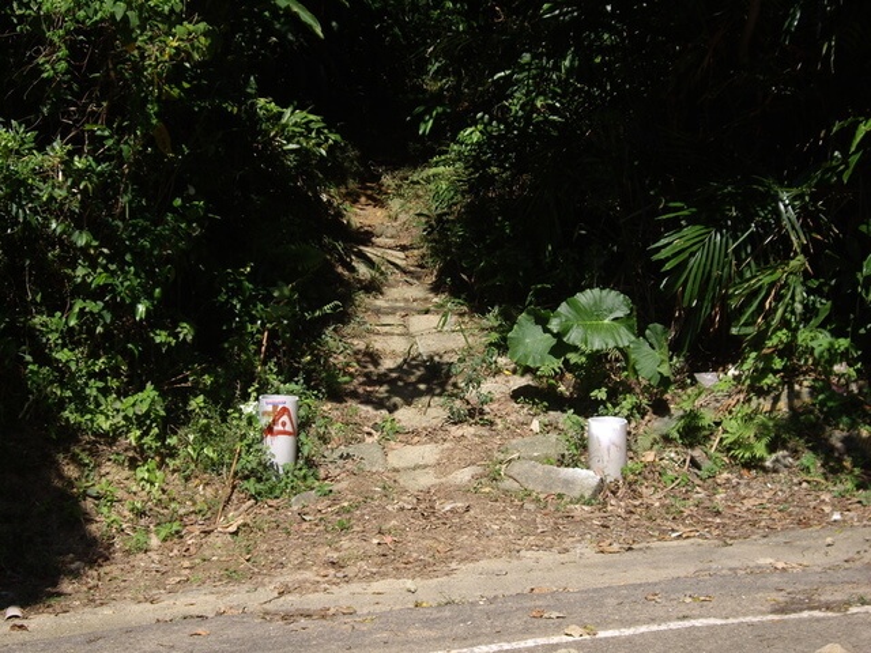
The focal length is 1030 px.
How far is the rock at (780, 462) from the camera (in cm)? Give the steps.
Edge pixels: (763, 463), (795, 463)
True size ≈ 22.6 cm
Size in pixels = 795 - 763 = 32 px
Distance from the camera = focal length · true size / size in pixels = 1030 · 22.6 / 32 = 727.4 cm
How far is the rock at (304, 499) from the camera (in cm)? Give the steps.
Edge pixels: (290, 503), (319, 495)
True size ≈ 19.6 cm
Size in pixels = √((319 - 290)² + (503 - 495)²) = 30 px
Distance from the camera = focal length · true size / size in pixels = 1030 · 19.6 / 30 = 672.9 cm
